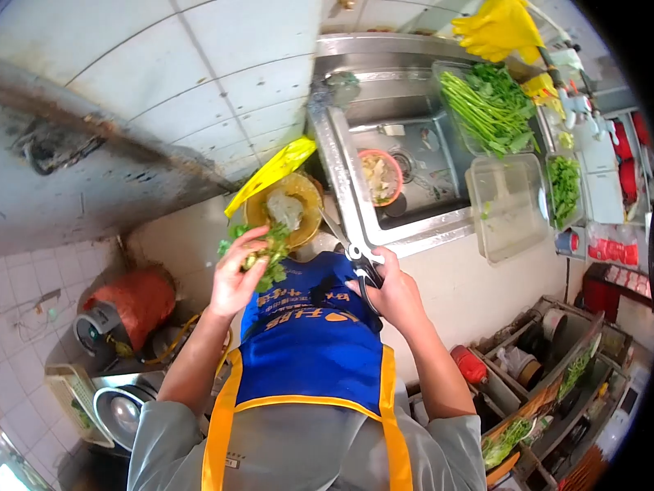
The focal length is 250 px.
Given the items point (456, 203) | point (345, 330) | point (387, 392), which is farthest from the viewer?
point (456, 203)

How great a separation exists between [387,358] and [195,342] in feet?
0.98

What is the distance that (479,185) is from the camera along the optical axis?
21.92 inches

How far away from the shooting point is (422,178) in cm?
75.8

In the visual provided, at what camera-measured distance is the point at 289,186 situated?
93.8 centimetres

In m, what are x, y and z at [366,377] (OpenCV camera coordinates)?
(0.057, 0.170, 0.293)

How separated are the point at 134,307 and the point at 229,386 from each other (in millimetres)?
814

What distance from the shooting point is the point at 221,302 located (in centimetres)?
33.5

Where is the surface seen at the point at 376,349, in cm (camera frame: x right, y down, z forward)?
(8.3, 16.1, 36.9)

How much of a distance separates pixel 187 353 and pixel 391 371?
309mm

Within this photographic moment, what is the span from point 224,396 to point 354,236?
402 millimetres

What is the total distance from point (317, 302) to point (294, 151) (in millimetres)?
455

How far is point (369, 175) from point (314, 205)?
0.32 metres

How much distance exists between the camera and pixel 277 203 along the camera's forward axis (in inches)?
37.95

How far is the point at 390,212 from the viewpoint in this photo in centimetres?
74.1

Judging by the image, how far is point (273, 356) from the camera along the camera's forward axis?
31.7cm

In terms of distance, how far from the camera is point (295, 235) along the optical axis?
39.01 inches

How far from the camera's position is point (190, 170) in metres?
0.66

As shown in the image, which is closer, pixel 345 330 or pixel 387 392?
pixel 387 392

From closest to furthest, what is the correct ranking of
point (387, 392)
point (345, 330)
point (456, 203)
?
1. point (387, 392)
2. point (345, 330)
3. point (456, 203)

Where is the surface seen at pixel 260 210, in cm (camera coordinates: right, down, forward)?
(-28.1, -14.9, 103.7)
